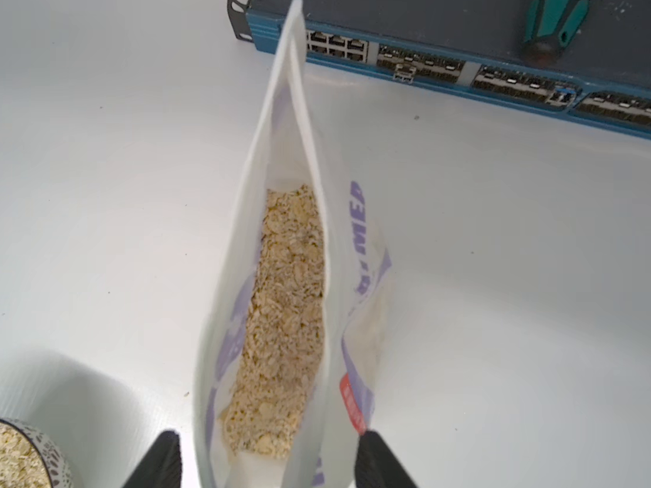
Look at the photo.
Point (27, 351) to point (416, 438), how far in millimetres? Answer in JSON. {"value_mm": 296}
Camera distance of point (627, 81) in millimetres? Answer in JSON. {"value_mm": 261}
From the camera, how far is point (394, 121) in millimetres? Answer in JSON. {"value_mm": 308}
Let me know the depth of point (57, 175). Report lengths in millimetres. Answer in JSON. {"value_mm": 309}
How much distance separates the camera from point (634, 48) in millimetres? Answer in JSON. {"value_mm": 264}
What's the distance from my viewpoint to point (27, 351) in millimetres? Answer in JSON. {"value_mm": 286}
700 millimeters — is point (416, 438) closer than that to the camera? Answer in JSON. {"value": true}
What's the range from the camera to point (401, 141) in millimetres? Answer in JSON. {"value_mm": 306}
